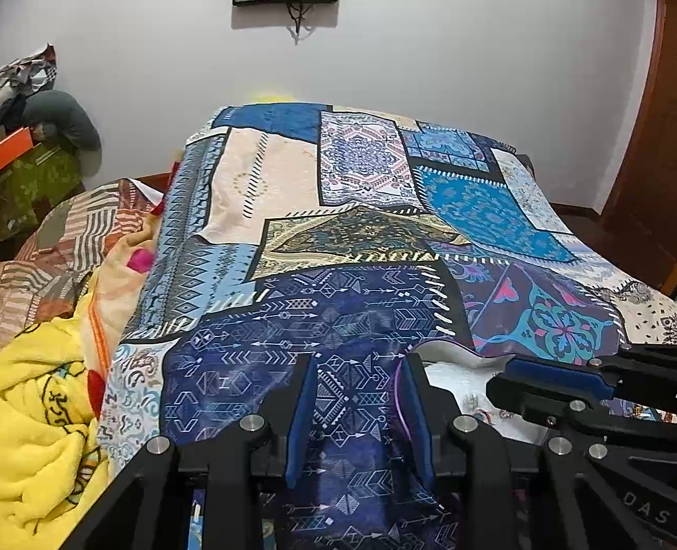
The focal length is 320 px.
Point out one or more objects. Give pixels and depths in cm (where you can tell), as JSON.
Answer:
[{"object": "white foam", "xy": [455, 380], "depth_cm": 17.1}, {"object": "yellow blanket", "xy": [43, 416]}]

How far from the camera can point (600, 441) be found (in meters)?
0.069

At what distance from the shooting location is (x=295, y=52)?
3.390 ft

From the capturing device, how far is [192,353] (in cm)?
19.2

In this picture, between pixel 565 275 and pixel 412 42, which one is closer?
pixel 565 275

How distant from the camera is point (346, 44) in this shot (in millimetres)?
1028

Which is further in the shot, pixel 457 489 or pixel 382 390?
pixel 382 390

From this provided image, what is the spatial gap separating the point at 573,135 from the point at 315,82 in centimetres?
144.2

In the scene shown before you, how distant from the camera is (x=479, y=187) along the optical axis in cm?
56.3

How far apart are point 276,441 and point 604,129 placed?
224.3 cm

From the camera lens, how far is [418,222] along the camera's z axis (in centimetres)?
38.5

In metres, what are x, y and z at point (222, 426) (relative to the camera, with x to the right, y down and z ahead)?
(-0.069, 0.087, 0.161)

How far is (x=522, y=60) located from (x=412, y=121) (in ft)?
3.317

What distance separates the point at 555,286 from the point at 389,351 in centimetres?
19.9

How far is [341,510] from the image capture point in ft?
0.426

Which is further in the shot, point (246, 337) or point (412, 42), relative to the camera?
point (412, 42)

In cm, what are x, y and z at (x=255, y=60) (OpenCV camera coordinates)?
(-34.6, -85.1, 103.1)

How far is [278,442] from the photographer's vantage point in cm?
7.6
